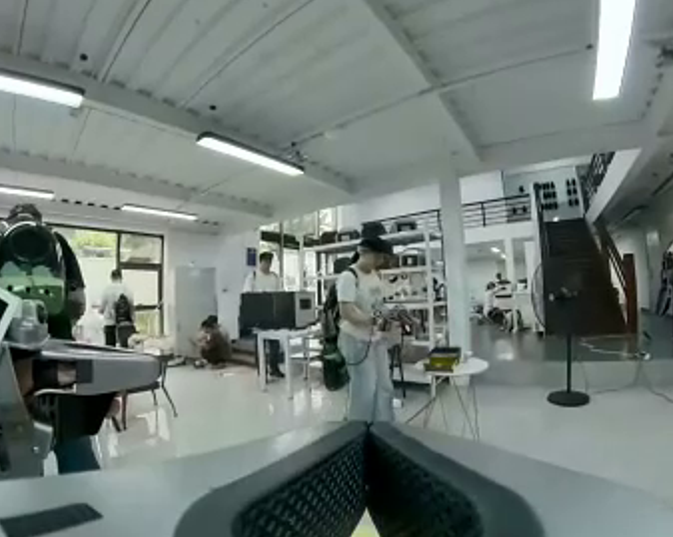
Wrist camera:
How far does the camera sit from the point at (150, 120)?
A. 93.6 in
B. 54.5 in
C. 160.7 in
A

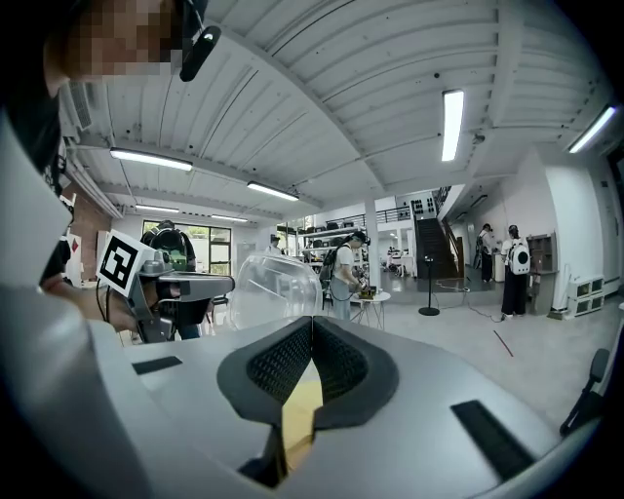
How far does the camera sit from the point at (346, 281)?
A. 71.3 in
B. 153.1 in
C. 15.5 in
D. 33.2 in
A

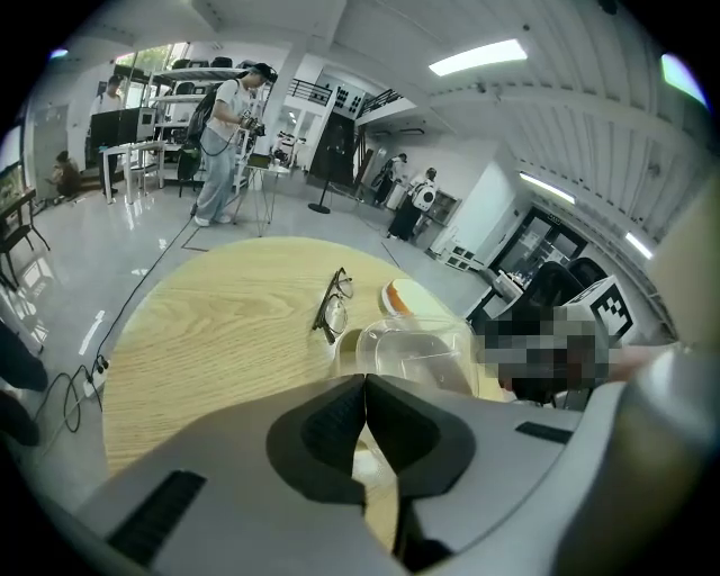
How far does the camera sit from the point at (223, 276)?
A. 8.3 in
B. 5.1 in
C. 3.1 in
A

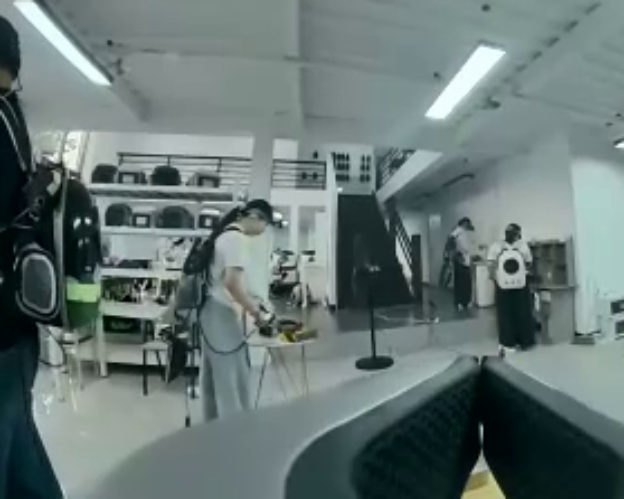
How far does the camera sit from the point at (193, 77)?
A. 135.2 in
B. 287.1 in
A

